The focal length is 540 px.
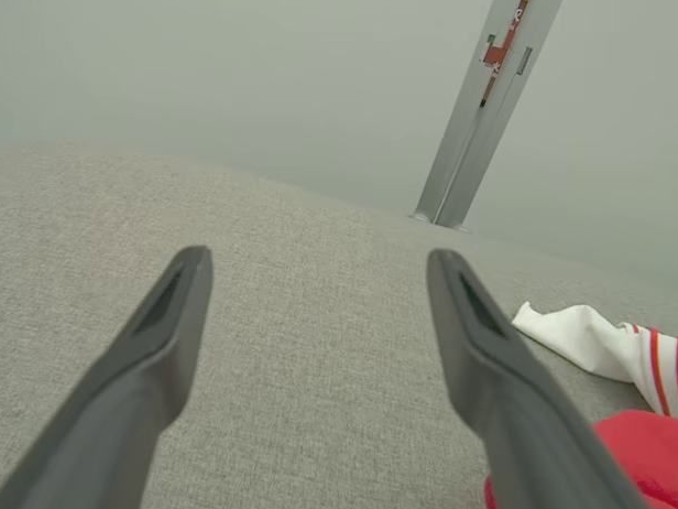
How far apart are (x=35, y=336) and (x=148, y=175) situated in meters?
0.20

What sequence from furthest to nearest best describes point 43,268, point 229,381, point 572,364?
point 572,364 > point 43,268 > point 229,381

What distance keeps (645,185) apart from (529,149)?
17.1cm

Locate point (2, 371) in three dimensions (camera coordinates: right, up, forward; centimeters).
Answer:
(-15.2, -5.3, 23.3)

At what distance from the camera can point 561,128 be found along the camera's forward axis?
736 mm

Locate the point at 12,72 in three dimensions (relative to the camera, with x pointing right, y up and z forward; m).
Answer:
(-0.473, 0.265, 0.734)

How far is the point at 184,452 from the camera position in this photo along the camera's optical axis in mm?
224

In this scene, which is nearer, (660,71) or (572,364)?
(572,364)

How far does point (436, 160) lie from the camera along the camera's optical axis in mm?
769

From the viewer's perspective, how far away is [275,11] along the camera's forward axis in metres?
0.68

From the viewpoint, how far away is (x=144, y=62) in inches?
28.37

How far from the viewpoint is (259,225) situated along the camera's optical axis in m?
0.39

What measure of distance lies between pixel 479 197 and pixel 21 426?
0.69 metres

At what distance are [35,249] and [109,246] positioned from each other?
0.138 ft

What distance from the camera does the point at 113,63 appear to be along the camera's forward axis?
722 millimetres

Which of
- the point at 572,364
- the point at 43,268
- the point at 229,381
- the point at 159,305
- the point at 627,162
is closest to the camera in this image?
the point at 159,305

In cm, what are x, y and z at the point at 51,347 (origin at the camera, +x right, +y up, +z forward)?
(-13.8, -4.5, 25.0)

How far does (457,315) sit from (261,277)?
256 mm

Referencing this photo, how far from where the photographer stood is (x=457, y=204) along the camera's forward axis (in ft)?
2.63

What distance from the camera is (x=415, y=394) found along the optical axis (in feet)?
0.93

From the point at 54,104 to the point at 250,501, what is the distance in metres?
0.74

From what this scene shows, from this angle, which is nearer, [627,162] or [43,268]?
[43,268]

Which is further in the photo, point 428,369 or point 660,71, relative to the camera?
point 660,71
